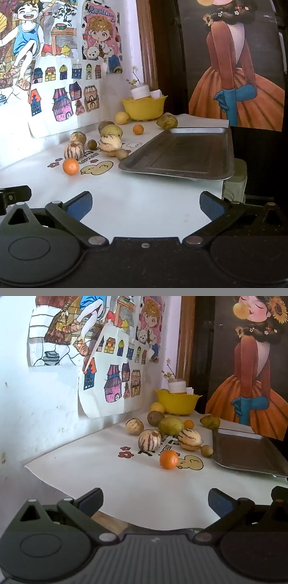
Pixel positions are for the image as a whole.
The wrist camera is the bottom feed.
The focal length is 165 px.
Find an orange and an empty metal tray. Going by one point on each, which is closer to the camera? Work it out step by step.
Orange: at (168, 459), depth ≈ 27.7 cm
Empty metal tray: at (247, 451), depth ≈ 41.0 cm
Comparison: 27.7 < 41.0
Closer: orange
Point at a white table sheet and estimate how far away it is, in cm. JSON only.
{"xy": [110, 473], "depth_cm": 25.8}
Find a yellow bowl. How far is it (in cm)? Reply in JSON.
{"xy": [177, 403], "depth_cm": 66.8}
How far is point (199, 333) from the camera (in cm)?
83.5
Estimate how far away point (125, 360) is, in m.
0.451
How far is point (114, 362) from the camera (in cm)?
41.2
